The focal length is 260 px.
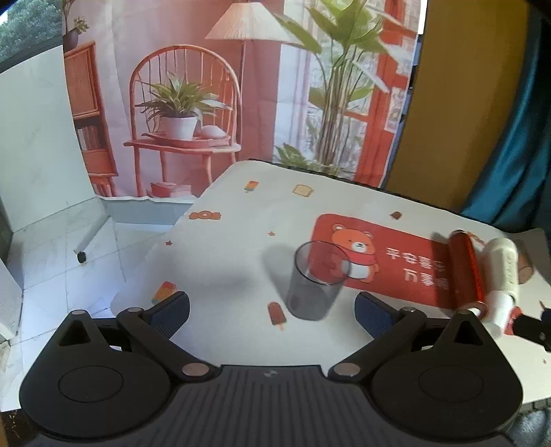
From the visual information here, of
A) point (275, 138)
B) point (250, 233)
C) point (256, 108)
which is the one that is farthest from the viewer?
point (275, 138)

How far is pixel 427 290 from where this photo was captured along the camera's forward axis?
0.366 metres

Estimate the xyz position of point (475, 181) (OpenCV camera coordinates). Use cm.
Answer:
(54.1, -13.7, 51.3)

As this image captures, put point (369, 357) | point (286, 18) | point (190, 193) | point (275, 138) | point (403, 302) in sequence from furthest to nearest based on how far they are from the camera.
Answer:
point (190, 193)
point (275, 138)
point (286, 18)
point (403, 302)
point (369, 357)

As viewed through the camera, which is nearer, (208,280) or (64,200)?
(208,280)

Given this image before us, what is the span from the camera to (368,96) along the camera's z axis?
62.2cm

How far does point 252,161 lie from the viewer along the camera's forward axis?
2.113 ft

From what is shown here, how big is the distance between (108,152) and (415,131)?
1.081 meters

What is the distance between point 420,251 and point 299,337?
30.2 centimetres

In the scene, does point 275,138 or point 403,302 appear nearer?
point 403,302

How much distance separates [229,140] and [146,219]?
58.5cm

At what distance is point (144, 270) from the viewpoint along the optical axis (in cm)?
35.5

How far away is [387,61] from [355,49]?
3.86 inches

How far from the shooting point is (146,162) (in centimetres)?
85.9

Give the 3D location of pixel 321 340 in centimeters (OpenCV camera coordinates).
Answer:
(6.3, 13.6, 30.1)

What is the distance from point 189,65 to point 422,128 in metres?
0.704

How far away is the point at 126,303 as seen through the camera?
30.9 centimetres

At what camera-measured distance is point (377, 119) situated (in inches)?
26.10

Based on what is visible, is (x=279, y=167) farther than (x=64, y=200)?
No

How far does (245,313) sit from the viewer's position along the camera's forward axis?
1.062ft

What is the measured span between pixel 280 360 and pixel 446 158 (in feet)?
2.167

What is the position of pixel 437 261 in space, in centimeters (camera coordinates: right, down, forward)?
(32.0, 5.6, 41.8)

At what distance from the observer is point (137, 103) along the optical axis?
698 mm
